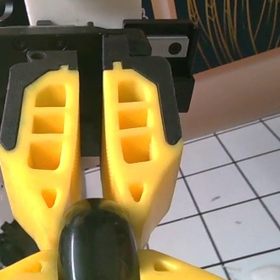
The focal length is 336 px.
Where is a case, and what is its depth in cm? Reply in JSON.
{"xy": [97, 266], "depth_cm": 7.2}
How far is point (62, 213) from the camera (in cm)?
9.8
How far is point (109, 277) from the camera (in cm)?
7.1
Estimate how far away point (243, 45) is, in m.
0.711
